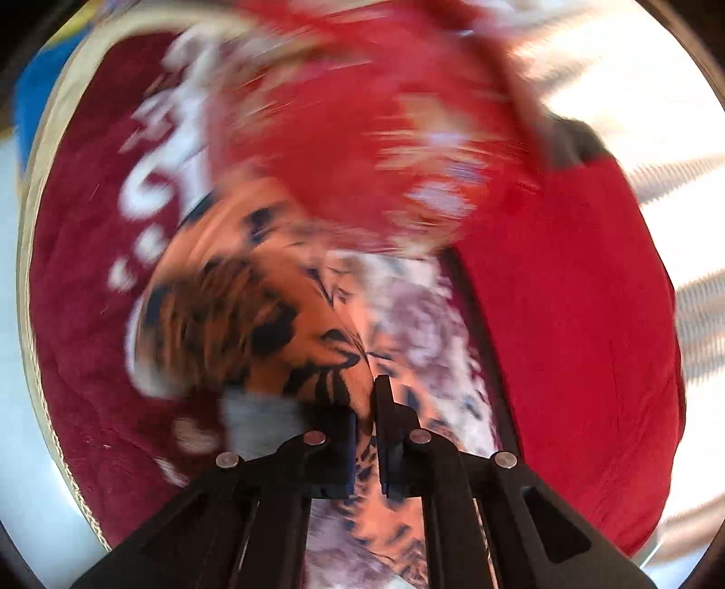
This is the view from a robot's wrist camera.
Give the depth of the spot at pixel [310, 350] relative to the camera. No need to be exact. 10 cm
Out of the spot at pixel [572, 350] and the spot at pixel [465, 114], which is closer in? The spot at pixel [465, 114]
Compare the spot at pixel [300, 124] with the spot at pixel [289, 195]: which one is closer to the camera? The spot at pixel [300, 124]
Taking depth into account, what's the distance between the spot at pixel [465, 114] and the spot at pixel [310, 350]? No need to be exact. 15 cm
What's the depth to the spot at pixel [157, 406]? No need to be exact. 10 cm
